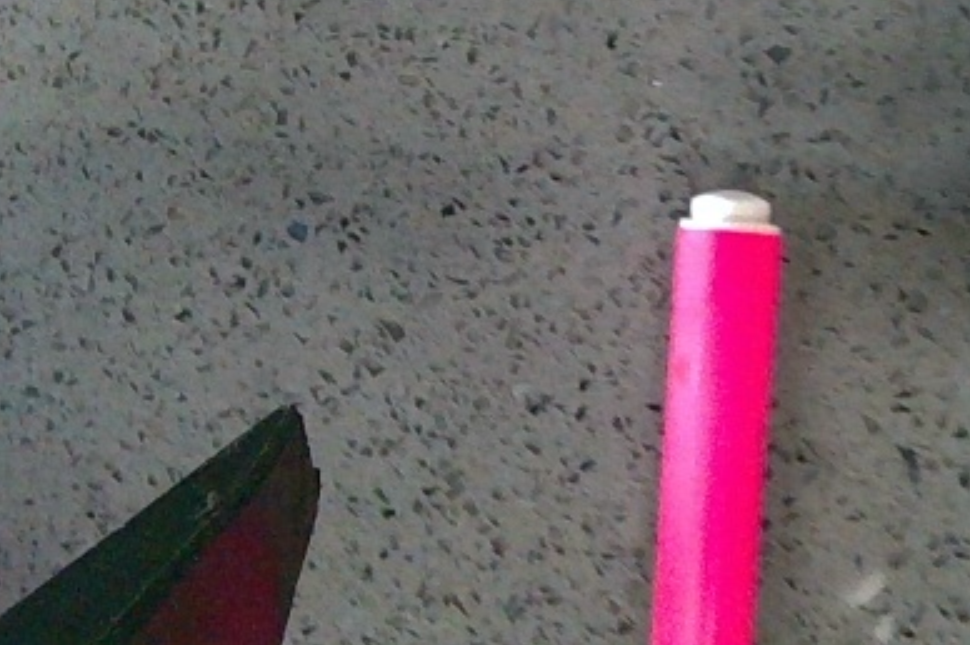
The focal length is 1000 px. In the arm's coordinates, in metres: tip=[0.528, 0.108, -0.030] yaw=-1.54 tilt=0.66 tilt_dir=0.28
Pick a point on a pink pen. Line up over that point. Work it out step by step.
Pink pen: pixel (728, 243)
Going straight down, the gripper lands at: (733, 410)
Gap right in the image: about -0.001 m
Gap up in the image: about 0.024 m
Image right, in the arm's axes = (cos(yaw), sin(yaw)) = (cos(-1.54), sin(-1.54)) = (0.031, -1.000)
Image up, in the arm's axes = (-sin(yaw), cos(yaw)) = (1.000, 0.031)
Move = gap right * image right + gap up * image up = -0.001 * (0.031, -1.000) + 0.024 * (1.000, 0.031) = (0.024, 0.002) m
Target = tip + move = (0.528, 0.108) + (0.024, 0.002) = (0.552, 0.110) m
Distance to move = sqrt(0.024^2 + 0.002^2) = 0.024 m
Lined up before moving (within 0.02 m)? 0.024 >= 0.02, so no
